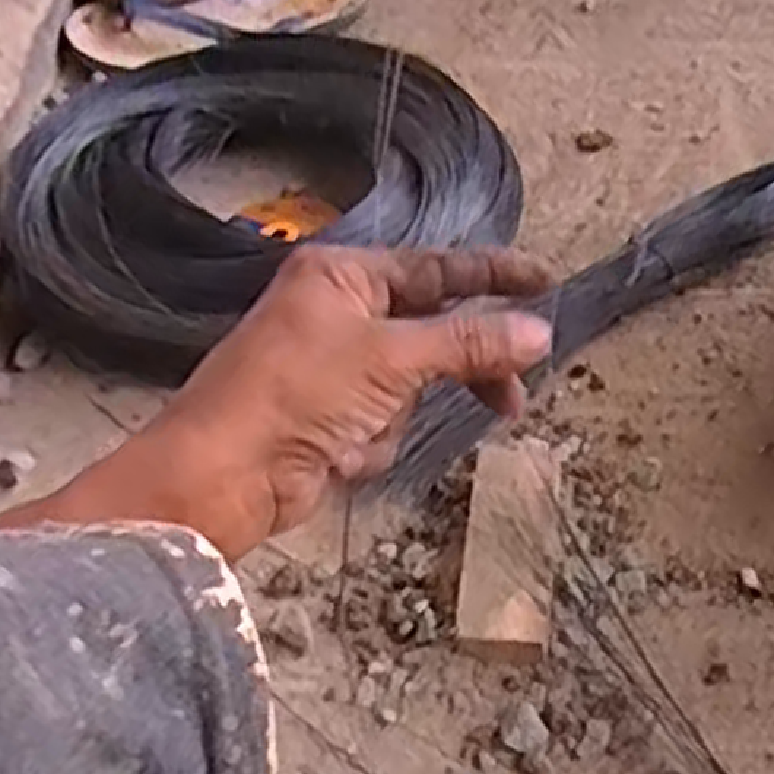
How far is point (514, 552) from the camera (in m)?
0.712
